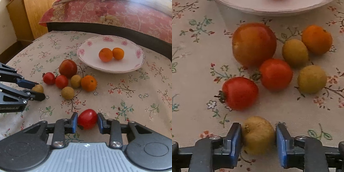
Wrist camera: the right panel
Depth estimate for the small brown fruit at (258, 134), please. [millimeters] Estimated at 143 millimeters.
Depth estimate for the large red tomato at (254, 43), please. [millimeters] Estimated at 183 millimeters.
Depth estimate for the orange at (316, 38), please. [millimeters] Estimated at 194 millimeters.
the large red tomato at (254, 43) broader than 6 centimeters no
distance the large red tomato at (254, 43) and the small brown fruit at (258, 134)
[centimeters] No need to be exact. I get 8 centimeters.
